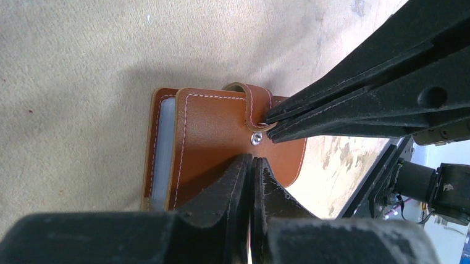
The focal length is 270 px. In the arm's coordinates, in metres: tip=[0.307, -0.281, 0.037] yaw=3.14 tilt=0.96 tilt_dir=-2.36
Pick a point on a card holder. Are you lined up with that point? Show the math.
Card holder: at (215, 123)
Spot straight below the gripper: (216, 147)
Gap right in the image ~ -0.021 m
Gap up in the image ~ 0.025 m
Image right, in the arm's axes = (cos(yaw), sin(yaw)) = (cos(3.14), sin(3.14)) = (-1.000, 0.002)
Image up, in the arm's axes = (-sin(yaw), cos(yaw)) = (-0.002, -1.000)
Move = gap right * image right + gap up * image up = -0.021 * (-1.000, 0.002) + 0.025 * (-0.002, -1.000) = (0.021, -0.025) m
New position = tip + move = (0.307, -0.281) + (0.021, -0.025) = (0.328, -0.306) m
Length of the move = sqrt(0.021**2 + (-0.025)**2) = 0.033 m
Lined up (within 0.02 m)? 0.033 >= 0.02, so no
